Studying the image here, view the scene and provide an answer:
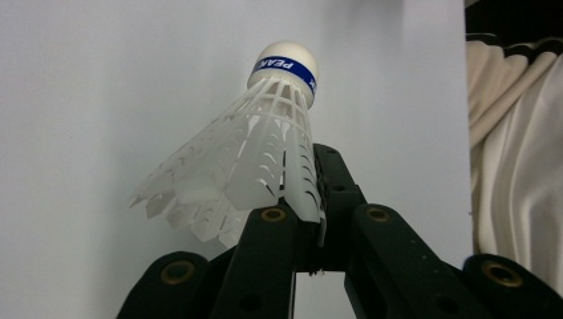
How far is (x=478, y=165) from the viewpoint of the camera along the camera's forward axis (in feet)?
0.947

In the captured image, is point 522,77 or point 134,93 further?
point 522,77

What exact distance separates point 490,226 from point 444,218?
0.081 m

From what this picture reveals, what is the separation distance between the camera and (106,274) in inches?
8.38

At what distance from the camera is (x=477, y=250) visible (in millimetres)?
280

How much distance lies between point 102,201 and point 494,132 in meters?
0.365

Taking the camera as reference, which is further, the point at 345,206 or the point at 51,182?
the point at 51,182

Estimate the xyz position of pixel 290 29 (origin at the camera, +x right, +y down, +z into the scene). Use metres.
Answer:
(0.007, -0.110, 0.243)

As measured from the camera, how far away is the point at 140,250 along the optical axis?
0.216 m

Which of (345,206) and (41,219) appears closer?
(345,206)

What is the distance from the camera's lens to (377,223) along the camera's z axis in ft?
0.233

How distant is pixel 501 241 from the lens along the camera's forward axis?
0.269 m

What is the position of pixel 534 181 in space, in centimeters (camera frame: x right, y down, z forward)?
(22.7, 1.9, 25.7)

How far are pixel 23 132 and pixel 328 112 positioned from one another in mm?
238

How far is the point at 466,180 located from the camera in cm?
23.8

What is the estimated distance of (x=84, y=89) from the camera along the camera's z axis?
0.741ft

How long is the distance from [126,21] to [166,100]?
0.074 metres

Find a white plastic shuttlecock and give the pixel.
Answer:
[266, 153]
